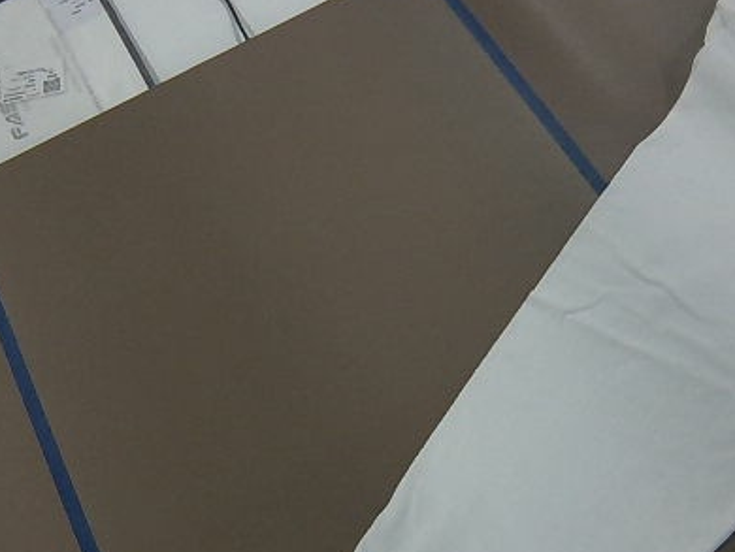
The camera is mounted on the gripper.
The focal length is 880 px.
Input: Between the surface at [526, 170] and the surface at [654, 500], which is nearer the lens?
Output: surface at [654, 500]
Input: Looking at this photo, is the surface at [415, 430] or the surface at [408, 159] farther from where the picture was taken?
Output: surface at [408, 159]
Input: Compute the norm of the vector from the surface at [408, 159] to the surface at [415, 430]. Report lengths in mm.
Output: 197
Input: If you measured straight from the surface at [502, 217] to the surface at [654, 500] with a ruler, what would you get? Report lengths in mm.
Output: 206
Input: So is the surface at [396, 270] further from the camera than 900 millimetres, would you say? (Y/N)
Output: N.
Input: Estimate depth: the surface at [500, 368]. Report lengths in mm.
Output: 550
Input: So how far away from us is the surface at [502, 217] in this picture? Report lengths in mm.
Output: 597
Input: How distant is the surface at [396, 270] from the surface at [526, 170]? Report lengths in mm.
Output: 116
